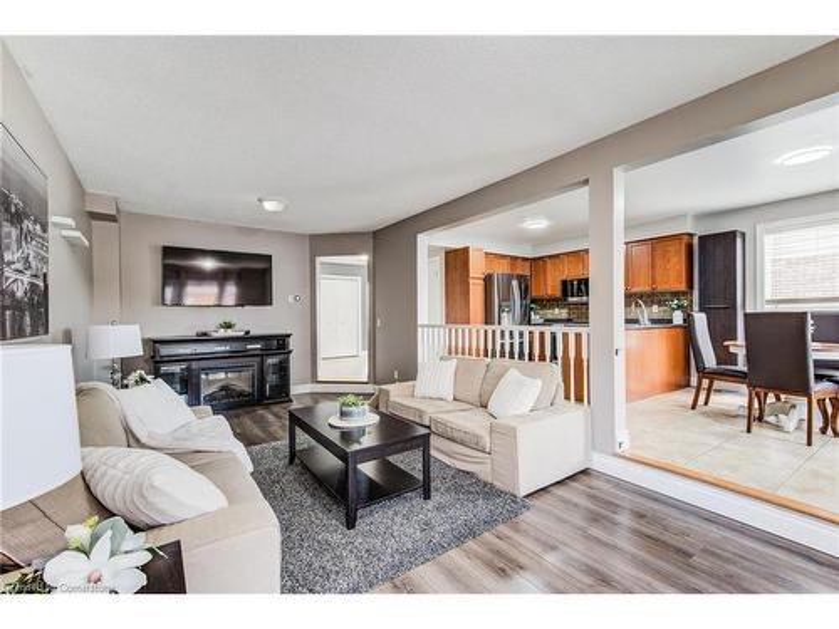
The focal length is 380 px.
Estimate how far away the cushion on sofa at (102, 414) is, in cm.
189.2
